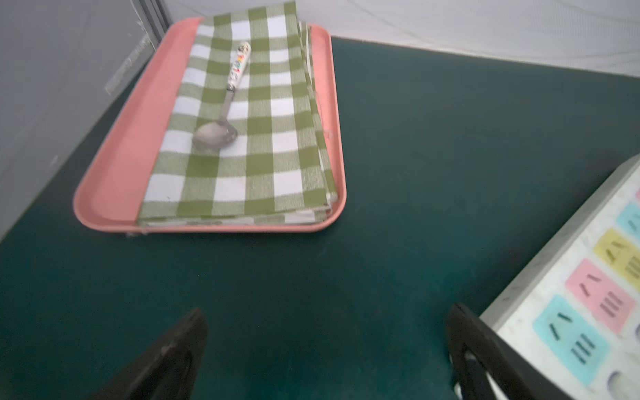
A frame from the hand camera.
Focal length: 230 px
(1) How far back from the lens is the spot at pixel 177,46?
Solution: The camera sees the spot at pixel 177,46 at a depth of 299 millimetres.
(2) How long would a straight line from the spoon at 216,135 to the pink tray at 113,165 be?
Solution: The distance separating the spoon at 216,135 and the pink tray at 113,165 is roughly 93 millimetres.
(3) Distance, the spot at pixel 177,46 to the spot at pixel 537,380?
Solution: The vector from the spot at pixel 177,46 to the spot at pixel 537,380 has a length of 415 millimetres.
